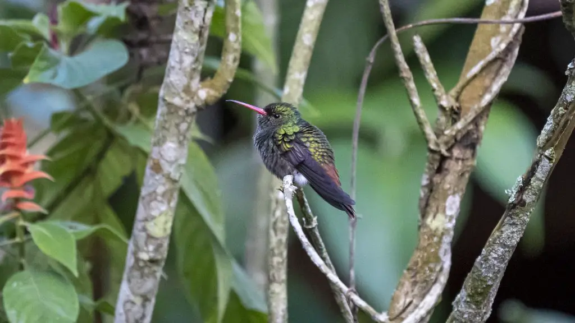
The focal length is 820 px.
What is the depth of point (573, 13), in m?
0.375
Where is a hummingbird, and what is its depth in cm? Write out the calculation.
Position in the image: (298, 153)
Edges: (235, 100), (355, 217)
Size in the image = sqrt((355 - 235)^2 + (217 - 100)^2) = 168 px
Actual size: about 9.6 cm
Distance = focal length * actual size / size in the image = 820 * 9.6 / 168 = 46.9 cm
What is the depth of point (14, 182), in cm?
53.1
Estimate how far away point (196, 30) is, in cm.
49.8
